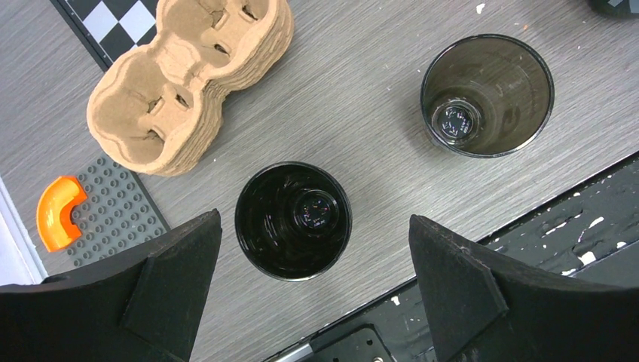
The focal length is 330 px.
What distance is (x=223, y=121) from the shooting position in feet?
1.19

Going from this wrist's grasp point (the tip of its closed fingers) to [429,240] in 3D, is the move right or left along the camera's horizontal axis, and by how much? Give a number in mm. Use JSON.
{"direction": "right", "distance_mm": 44}

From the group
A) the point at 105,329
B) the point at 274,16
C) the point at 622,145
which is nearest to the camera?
the point at 105,329

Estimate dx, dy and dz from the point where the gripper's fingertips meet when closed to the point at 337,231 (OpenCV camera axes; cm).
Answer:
(1.9, 2.6, 14.6)

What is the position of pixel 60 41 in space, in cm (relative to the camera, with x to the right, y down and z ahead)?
(-32.8, -18.0, 40.9)

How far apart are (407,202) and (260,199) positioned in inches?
5.86

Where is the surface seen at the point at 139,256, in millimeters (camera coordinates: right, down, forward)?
(-52, 21, 94)

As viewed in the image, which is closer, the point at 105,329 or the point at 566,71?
the point at 105,329

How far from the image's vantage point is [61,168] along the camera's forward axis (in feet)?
1.33

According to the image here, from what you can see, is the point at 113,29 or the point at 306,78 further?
the point at 113,29

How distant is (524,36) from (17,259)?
0.64 m

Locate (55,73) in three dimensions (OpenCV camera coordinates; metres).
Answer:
(-0.336, -0.139, 0.410)

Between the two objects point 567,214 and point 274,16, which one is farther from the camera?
point 567,214

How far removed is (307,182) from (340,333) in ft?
0.53

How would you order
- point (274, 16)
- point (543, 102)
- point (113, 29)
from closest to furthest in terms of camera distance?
point (543, 102) < point (274, 16) < point (113, 29)

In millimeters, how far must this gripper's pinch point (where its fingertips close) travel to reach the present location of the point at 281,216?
157

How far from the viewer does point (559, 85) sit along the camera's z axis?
0.30 meters

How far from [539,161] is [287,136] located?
0.818ft

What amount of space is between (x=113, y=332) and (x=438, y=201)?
0.980 feet

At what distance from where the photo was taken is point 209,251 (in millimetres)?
136

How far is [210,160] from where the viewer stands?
1.209 feet

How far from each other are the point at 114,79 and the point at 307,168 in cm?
20.9

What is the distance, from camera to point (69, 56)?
0.41 meters

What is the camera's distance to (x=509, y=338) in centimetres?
7.3

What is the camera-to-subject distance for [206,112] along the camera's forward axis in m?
0.29

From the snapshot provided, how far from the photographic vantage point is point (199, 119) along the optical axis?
284mm

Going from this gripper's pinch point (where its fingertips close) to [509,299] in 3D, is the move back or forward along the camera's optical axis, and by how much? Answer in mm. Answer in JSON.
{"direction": "back", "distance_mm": 77}
